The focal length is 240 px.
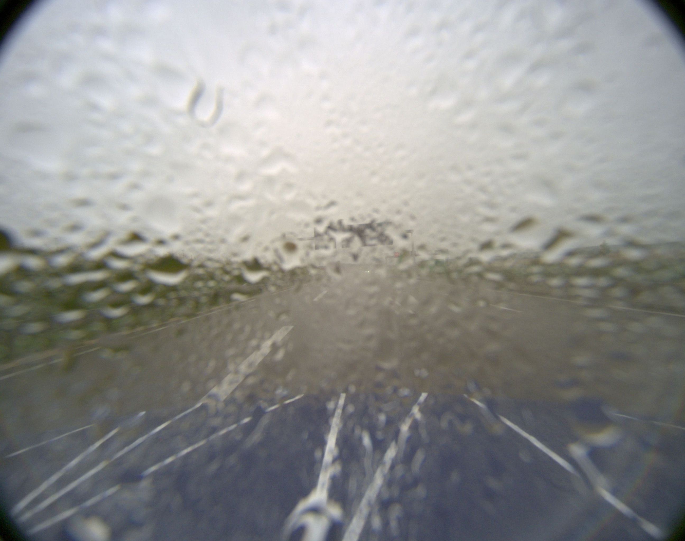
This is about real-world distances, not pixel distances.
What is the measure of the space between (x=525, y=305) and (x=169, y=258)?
23.3 metres

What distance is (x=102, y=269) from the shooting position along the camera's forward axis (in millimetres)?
12646

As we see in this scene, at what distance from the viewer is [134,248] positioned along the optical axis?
16.1m

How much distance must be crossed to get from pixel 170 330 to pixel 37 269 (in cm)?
795

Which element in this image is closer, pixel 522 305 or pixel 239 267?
pixel 522 305

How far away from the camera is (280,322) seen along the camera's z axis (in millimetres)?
7999

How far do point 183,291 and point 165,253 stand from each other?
637 cm

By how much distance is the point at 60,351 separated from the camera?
567 centimetres

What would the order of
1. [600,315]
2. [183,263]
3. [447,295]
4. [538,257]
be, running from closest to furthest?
1. [538,257]
2. [600,315]
3. [447,295]
4. [183,263]

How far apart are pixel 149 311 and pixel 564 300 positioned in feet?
56.7

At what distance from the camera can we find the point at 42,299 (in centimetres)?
875

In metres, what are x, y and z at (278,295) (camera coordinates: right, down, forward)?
(-4.69, 1.58, 17.29)

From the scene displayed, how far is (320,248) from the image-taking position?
43407mm

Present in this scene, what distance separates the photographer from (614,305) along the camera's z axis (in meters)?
9.39

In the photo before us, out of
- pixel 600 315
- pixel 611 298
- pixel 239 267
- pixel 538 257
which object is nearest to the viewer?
pixel 538 257

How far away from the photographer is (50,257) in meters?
11.2

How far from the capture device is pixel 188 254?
69.8 ft

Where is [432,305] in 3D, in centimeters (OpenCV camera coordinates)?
(399, 145, 1080)

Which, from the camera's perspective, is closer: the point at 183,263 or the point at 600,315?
the point at 600,315

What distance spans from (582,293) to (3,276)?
2288cm

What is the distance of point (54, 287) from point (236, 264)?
2062 cm

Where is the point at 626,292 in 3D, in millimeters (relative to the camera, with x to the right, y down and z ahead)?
(10796, 723, 9173)
